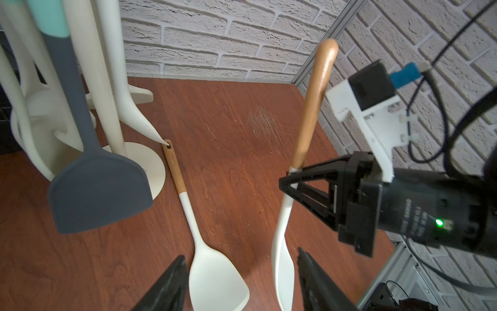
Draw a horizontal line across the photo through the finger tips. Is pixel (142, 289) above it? No.
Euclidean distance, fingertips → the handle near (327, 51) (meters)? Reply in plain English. Right now, the handle near (327, 51) is 0.174m from the gripper tips.
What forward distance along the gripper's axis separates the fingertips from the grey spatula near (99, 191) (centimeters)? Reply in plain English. The axial distance from the jaws to the grey spatula near (99, 191) is 9.7cm.
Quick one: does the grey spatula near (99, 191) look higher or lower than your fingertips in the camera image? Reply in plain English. The grey spatula near (99, 191) is higher in the camera image.
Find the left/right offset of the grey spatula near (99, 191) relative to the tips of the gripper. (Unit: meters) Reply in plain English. To line the gripper up with the grey spatula near (99, 191), it needs to move 0.162m to the left.
